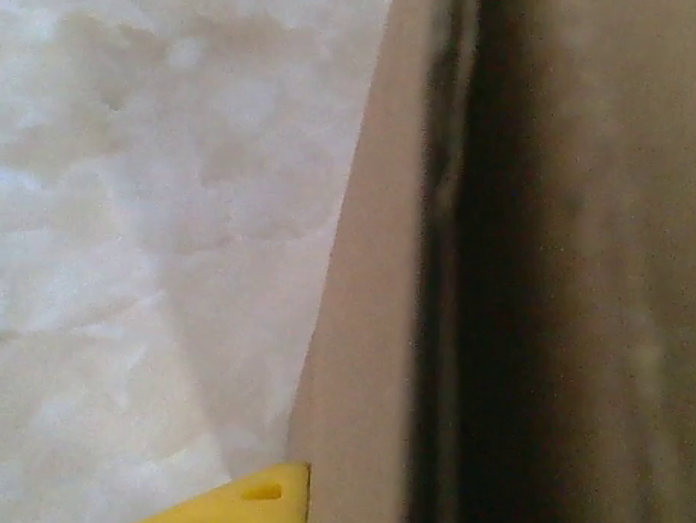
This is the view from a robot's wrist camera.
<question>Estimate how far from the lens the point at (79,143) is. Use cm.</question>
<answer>Its depth is about 19.0 centimeters.</answer>
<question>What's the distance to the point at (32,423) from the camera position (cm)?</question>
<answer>That's 14.7 centimeters.</answer>
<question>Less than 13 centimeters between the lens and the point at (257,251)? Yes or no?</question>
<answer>no</answer>
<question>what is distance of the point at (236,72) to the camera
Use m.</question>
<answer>Close to 0.220 meters.</answer>
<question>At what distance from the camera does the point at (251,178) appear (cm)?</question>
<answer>About 19.9 centimeters.</answer>
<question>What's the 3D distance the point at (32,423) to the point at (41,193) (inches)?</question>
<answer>roughly 2.8 inches</answer>
